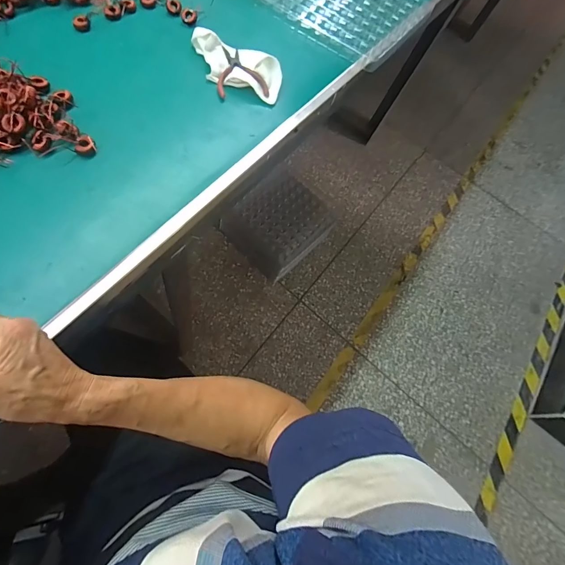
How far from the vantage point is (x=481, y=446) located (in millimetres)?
1182

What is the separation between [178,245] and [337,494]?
322 millimetres

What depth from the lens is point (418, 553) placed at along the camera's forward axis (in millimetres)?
181

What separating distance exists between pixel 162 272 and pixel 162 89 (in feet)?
0.97

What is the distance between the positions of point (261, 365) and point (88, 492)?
0.67m

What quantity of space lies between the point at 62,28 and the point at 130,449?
65.3 cm

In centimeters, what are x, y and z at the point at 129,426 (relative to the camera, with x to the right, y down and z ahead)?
(-14.2, 12.9, 31.4)

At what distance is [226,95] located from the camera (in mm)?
511

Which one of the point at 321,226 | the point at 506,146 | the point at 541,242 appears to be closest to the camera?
the point at 321,226

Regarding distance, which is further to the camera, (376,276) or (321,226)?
(376,276)

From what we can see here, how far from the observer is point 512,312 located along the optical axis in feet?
4.46

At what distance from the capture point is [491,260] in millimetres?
1446

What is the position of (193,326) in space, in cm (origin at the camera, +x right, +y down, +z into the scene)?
(-29.4, 13.1, 108.9)

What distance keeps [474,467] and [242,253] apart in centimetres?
94.6

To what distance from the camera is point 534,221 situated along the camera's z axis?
1.55 meters

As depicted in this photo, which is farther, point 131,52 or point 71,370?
point 131,52

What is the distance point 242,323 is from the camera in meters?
1.12

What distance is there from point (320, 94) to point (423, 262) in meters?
0.96

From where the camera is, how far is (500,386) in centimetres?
127.3

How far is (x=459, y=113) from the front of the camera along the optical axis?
5.476 feet

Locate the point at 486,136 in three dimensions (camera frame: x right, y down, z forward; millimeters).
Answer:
(954, -708, 1678)

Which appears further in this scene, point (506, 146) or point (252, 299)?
point (506, 146)

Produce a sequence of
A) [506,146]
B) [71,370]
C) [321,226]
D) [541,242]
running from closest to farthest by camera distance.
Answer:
[71,370], [321,226], [541,242], [506,146]
